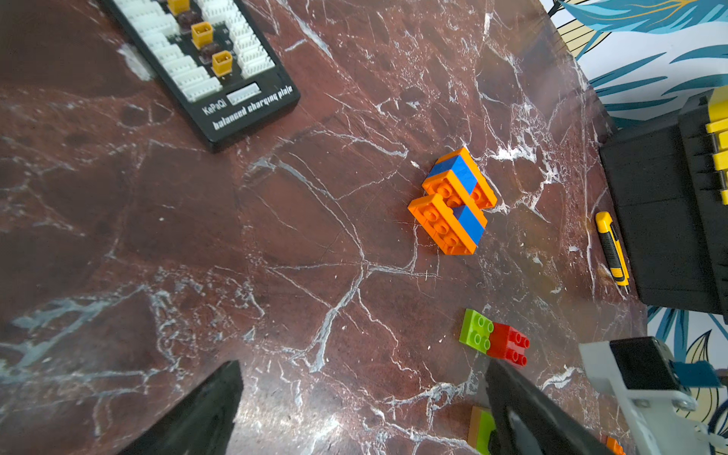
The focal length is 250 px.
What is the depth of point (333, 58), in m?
0.209
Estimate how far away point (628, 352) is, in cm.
17.8
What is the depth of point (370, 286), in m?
0.206
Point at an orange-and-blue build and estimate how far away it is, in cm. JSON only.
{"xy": [448, 212], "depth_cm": 21.7}
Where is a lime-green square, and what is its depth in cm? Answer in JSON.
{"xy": [476, 330], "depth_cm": 25.3}
